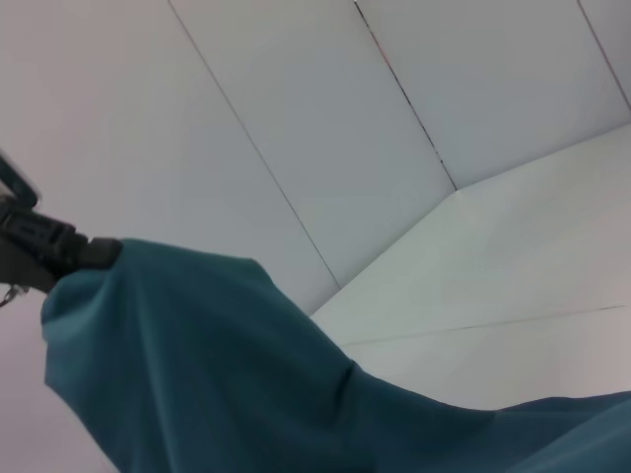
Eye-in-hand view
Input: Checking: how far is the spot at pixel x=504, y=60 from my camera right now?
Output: 109.1 centimetres
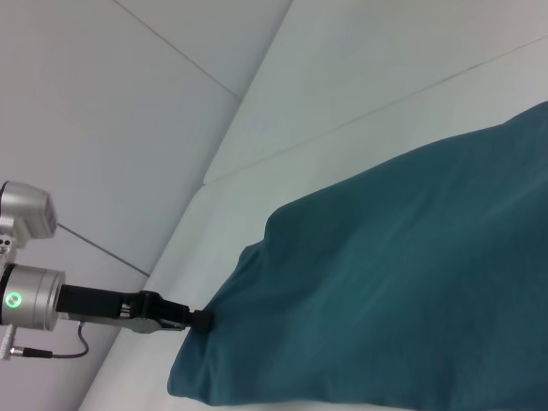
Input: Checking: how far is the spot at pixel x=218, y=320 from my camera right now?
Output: 60.6 centimetres
